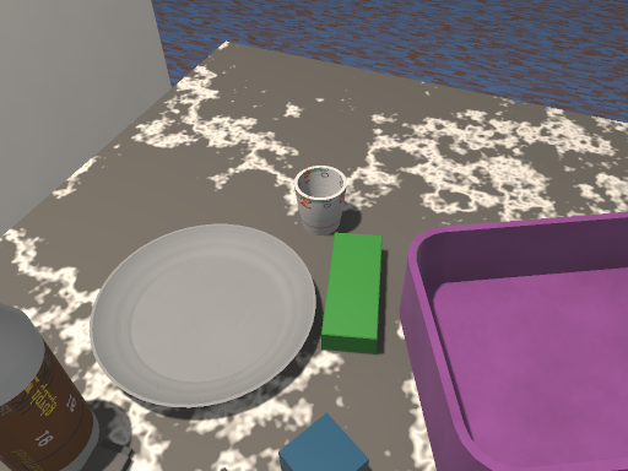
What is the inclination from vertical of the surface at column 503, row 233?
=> 1 degree
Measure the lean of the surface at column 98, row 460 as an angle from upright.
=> 90 degrees
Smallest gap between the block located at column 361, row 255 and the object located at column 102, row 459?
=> 16.7 centimetres
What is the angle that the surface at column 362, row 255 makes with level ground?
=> 0 degrees
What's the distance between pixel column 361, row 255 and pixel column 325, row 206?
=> 6.0 centimetres
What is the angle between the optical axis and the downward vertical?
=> 44 degrees
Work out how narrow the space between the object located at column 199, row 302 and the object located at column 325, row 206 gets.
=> 3.8 centimetres
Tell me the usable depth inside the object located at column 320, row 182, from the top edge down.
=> 5.3 centimetres
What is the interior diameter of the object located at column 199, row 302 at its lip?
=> 19.2 centimetres
